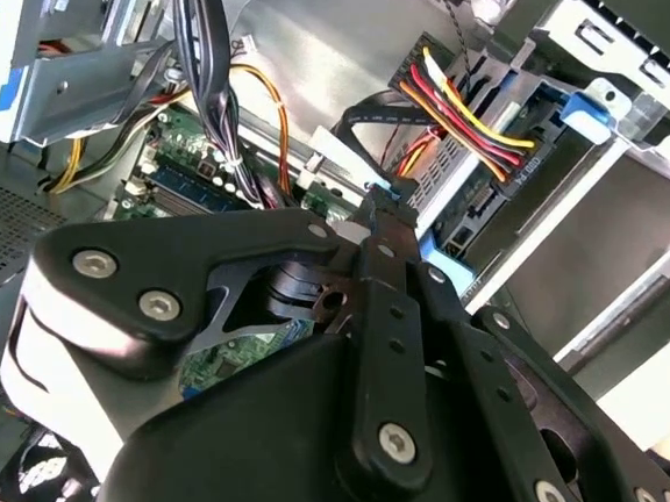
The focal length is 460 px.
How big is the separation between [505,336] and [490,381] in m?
0.03

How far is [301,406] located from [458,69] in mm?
249

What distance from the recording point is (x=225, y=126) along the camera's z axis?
0.779 ft

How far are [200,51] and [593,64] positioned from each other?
14.6 cm

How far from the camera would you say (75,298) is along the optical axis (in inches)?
2.62

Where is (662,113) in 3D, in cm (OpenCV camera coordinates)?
(11.6, -4.9, 15.8)

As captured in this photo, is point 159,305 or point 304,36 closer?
point 159,305

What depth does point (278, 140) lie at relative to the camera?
0.32 metres

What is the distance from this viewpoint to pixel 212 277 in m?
0.09

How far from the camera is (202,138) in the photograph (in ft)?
1.02

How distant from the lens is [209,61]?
0.19 m

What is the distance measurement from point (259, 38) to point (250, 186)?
4.09 inches

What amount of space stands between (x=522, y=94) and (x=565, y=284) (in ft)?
0.39

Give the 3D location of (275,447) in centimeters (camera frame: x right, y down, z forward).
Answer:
(-0.8, 2.7, 6.3)

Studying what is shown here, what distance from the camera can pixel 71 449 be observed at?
1.071 ft

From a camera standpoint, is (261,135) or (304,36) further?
(261,135)

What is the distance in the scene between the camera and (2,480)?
293mm

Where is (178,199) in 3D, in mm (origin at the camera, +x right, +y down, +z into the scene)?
(-104, -34, 311)

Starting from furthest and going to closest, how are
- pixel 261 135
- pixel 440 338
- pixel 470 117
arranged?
pixel 261 135 → pixel 470 117 → pixel 440 338

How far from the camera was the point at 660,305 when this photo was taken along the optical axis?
0.554ft

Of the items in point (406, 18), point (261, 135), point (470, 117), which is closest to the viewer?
point (470, 117)

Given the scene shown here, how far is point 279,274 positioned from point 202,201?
215 mm

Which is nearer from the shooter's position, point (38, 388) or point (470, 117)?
point (38, 388)
